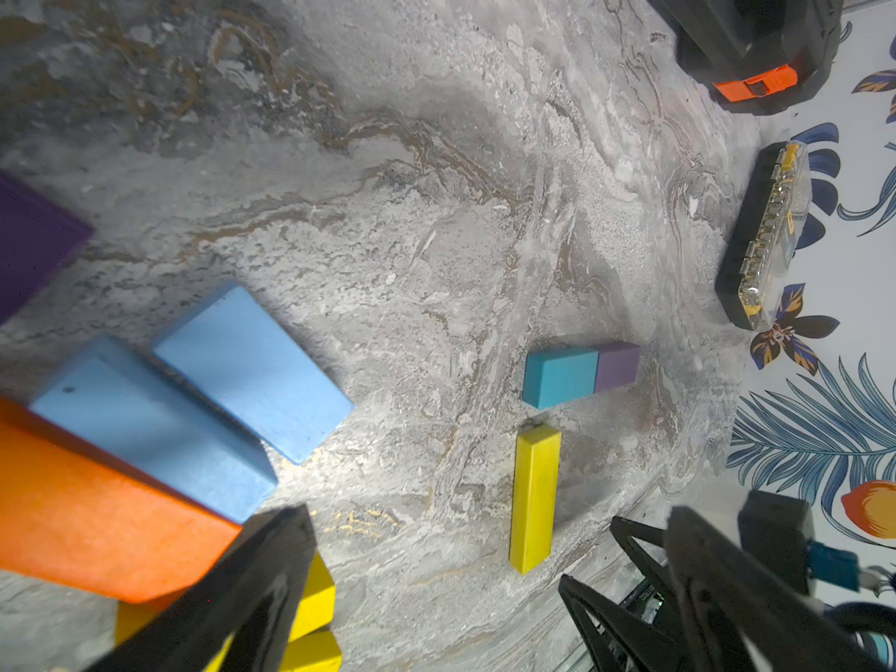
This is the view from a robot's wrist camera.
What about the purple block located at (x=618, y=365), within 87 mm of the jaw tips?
no

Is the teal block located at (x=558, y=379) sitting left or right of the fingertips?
right

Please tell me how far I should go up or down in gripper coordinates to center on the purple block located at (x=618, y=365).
down: 69 mm

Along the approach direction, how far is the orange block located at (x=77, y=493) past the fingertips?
about 7 mm

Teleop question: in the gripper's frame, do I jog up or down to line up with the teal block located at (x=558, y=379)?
down

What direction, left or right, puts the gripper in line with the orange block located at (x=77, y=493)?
left

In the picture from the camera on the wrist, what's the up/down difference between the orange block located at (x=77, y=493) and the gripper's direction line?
up: 4 mm

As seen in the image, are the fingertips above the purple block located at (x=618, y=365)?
no

